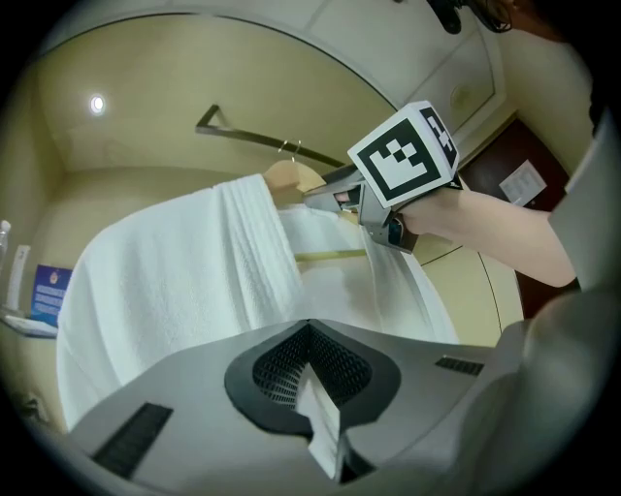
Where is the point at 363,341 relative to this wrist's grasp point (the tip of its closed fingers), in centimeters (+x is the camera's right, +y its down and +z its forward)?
(2.1, -0.2, -4.1)

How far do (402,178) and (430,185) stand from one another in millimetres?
23

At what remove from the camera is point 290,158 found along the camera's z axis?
60.4 centimetres

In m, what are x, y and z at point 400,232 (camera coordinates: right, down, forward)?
(0.113, -0.017, 0.165)

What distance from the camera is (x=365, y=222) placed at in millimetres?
158

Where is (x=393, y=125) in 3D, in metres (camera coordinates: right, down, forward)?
(0.061, -0.088, 0.079)

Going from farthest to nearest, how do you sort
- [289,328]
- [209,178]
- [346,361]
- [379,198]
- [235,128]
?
[209,178] > [235,128] > [379,198] > [289,328] > [346,361]

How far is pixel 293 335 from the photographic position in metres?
0.082

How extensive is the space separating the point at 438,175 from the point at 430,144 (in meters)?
0.024

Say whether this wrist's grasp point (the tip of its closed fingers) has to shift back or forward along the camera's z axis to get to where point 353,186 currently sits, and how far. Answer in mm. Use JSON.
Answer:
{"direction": "forward", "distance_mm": 37}

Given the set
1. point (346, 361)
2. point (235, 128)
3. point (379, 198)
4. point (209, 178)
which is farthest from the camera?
point (209, 178)

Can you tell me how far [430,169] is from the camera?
0.082 m

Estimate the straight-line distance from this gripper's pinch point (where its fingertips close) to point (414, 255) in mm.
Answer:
663

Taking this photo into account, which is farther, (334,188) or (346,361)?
(334,188)

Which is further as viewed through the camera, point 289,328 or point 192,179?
point 192,179

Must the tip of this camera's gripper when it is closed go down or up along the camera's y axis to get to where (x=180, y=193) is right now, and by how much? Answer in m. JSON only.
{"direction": "up", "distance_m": 0.256}

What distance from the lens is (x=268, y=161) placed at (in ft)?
1.929

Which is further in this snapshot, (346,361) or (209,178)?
(209,178)

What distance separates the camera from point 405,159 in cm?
8.9

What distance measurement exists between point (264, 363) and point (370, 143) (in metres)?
0.160

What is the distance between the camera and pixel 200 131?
0.253 meters

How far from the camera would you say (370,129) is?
0.538m

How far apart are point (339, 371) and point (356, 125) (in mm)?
775

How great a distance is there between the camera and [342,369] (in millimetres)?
65

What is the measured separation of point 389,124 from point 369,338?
0.473 ft

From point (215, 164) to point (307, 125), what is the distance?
16.28 inches

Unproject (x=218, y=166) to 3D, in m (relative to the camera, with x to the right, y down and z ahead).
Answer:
(-0.394, -0.352, 0.528)
